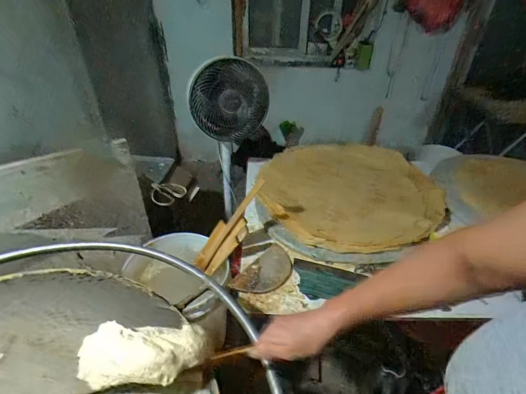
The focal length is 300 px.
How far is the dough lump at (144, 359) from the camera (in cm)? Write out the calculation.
Edge pixels: (77, 355), (210, 349)
True size ≈ 18.8 cm
Size in pixels = √((210 - 77)² + (355 - 349)²) = 133 px
Depth = focal length · true size / size in pixels = 300 · 18.8 / 133 = 42.4 cm
